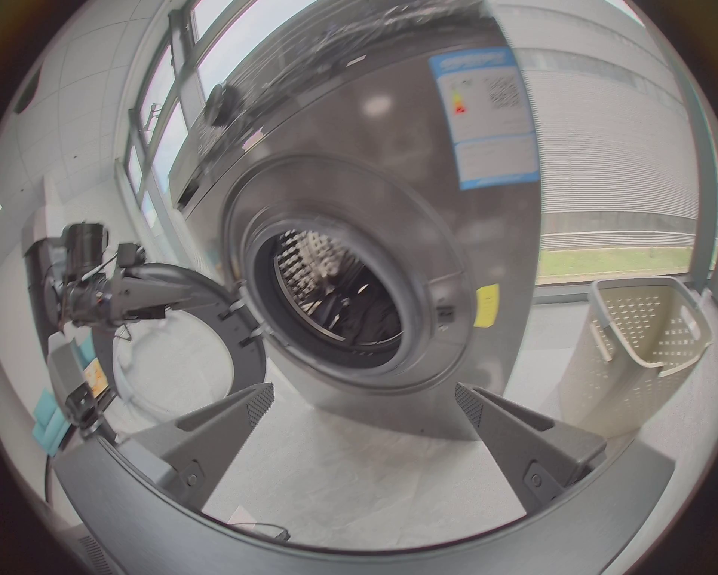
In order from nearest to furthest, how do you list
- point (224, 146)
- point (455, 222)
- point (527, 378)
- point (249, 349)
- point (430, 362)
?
point (455, 222), point (224, 146), point (430, 362), point (249, 349), point (527, 378)

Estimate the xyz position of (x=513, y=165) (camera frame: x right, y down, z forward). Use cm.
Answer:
(11.6, -9.2, 10.8)

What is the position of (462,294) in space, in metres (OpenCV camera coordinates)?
(0.107, 0.007, 0.189)

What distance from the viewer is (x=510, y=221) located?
0.131m

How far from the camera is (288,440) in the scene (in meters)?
0.541

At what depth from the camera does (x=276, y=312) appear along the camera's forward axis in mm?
390

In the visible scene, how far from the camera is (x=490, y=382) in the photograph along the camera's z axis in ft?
0.778

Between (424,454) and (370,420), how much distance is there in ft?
0.598

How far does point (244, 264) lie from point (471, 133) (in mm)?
361

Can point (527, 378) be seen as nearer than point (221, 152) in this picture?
No

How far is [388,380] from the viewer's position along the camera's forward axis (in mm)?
335

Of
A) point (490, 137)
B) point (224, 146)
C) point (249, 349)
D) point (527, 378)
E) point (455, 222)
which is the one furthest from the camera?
point (527, 378)

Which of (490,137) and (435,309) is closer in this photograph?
(490,137)

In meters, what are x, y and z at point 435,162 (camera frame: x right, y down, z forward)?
(0.060, -0.098, 0.131)

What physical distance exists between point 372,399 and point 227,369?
1.102 feet

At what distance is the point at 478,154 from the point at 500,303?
5.53 inches

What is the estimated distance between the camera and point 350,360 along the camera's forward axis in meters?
0.389

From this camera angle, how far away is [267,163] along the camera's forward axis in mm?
184

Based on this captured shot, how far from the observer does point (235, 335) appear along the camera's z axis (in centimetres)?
36.1

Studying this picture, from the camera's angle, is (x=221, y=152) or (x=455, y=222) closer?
(x=455, y=222)

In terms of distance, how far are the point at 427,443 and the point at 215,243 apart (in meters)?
0.701

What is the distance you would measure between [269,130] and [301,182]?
67 mm

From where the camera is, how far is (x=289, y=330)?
1.329 feet
